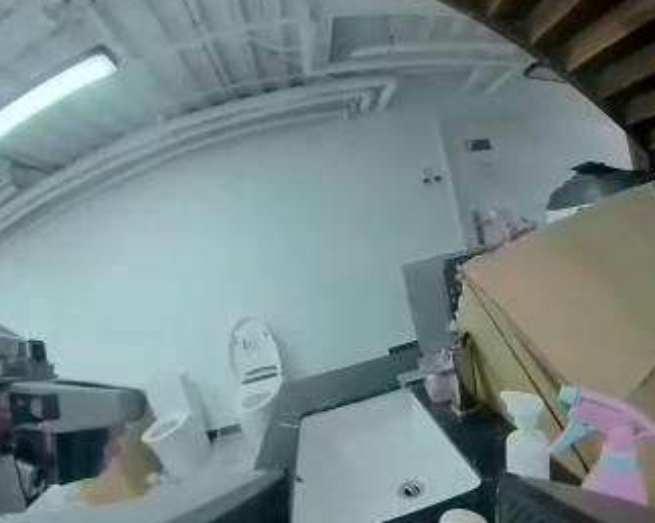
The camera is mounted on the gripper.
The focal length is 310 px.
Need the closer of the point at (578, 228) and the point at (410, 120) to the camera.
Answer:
The point at (578, 228).
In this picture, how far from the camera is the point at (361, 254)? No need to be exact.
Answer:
268 cm.
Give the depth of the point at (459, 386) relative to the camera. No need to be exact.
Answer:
52 cm.
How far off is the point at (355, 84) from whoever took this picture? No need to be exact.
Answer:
232 cm.
